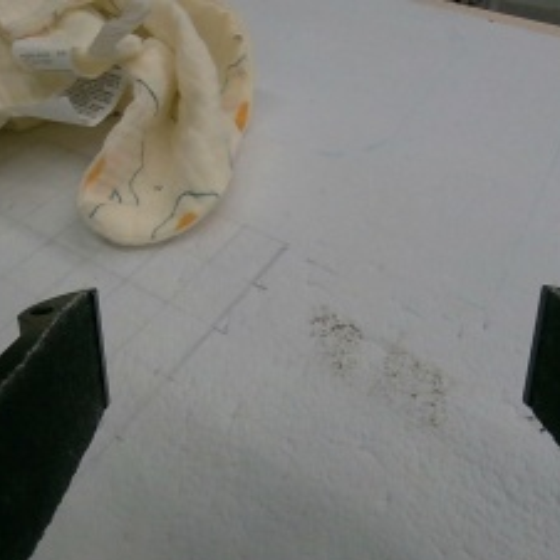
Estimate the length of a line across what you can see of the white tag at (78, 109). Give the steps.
Physical size ~ 1.6 cm
Opposite edges: (69, 90), (87, 125)
Size in pixels = sqrt((87 - 69)**2 + (125 - 90)**2) = 39 px
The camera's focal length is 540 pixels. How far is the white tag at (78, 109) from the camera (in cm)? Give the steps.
Depth = focal length * physical size / size in pixels = 540 * 1.6 / 39 = 22.2 cm
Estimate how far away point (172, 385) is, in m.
0.17
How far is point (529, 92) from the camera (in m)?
0.29
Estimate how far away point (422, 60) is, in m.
0.31
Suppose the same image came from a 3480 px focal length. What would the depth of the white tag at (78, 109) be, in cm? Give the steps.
Depth = focal length * physical size / size in pixels = 3480 * 1.6 / 39 = 142.8 cm
